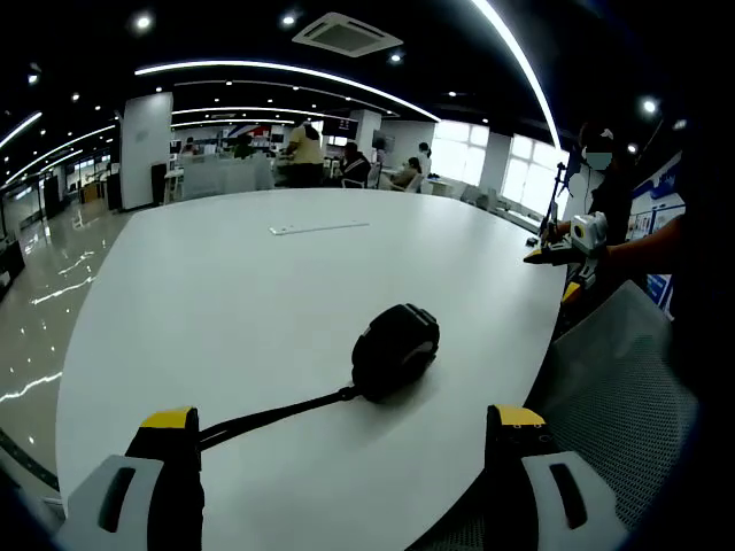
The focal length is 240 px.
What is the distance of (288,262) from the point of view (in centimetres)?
44.3

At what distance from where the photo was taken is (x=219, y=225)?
22.56 inches

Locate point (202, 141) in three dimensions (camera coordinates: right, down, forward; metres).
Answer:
(-4.290, -4.212, 4.918)

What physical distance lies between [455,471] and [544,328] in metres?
0.368

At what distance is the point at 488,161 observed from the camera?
4720mm

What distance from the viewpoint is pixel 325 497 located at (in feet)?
0.447

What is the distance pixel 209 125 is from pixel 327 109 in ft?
11.981

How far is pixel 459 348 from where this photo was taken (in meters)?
0.305

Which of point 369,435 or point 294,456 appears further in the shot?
point 369,435

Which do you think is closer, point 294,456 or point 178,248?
point 294,456

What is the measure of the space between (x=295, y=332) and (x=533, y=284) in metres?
0.647

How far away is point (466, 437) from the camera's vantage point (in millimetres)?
191

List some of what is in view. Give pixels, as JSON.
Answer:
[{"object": "ceiling vent", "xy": [355, 32]}]

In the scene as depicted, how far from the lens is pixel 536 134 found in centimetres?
349.5

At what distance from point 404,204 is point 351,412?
1.096 m

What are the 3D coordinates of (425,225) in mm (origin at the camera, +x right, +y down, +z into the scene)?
(255, -237, 834)

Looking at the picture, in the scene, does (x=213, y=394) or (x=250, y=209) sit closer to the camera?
(x=213, y=394)

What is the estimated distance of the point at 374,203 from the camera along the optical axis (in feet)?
3.374
